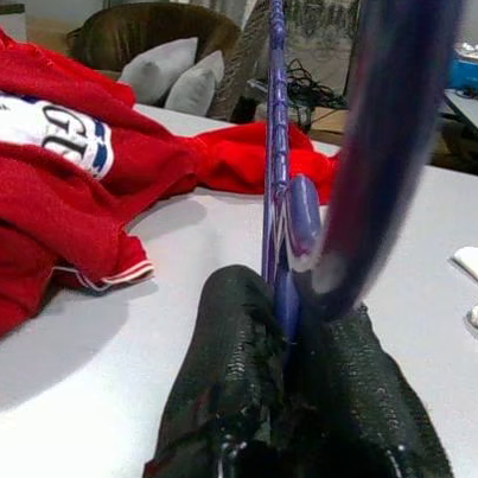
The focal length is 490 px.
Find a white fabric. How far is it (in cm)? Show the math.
Location: (192, 93)
Endpoints: (182, 75), (214, 89)
Apparent span = sqrt((214 - 182)**2 + (89 - 75)**2) = 35 px
Physical span ~ 10.2 cm
Depth = focal length * physical span / apparent span = 490 * 10.2 / 35 = 142.8 cm
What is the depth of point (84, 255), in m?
0.307
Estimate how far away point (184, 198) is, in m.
0.503
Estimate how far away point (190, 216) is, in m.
0.473
